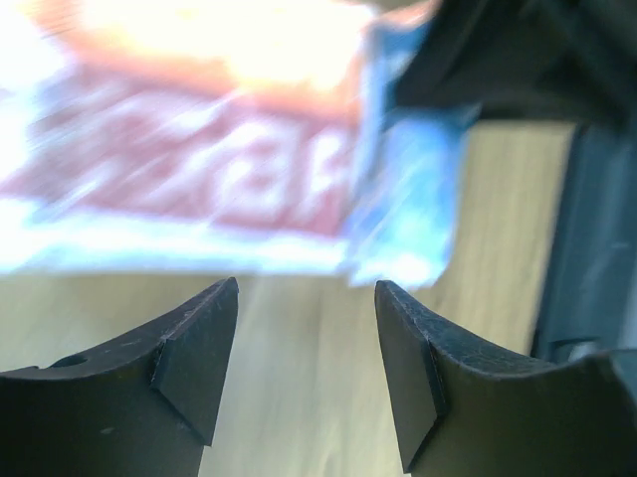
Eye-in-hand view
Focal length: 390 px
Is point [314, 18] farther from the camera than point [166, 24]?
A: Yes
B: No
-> A
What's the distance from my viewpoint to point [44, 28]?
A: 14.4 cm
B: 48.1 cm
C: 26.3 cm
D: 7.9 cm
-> A
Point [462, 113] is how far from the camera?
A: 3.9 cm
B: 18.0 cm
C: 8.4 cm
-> B
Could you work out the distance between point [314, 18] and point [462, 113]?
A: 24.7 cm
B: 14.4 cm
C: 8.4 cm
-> C
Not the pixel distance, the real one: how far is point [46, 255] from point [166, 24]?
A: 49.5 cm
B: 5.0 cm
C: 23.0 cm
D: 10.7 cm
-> D
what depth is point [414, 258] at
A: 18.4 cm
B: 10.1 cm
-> A
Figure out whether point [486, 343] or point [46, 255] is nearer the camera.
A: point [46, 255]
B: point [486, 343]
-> B
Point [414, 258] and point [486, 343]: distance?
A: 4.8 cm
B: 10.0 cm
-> B
